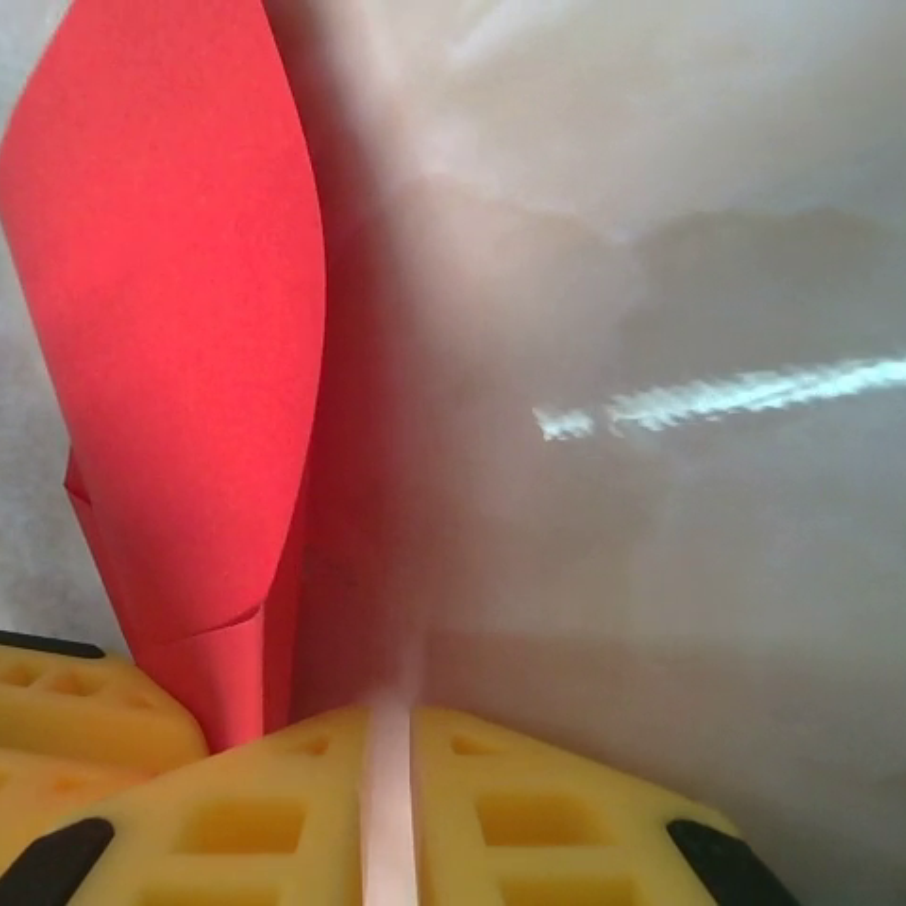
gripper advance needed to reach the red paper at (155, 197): 0.047 m
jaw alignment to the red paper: 0.035 m to the left / 0.060 m up
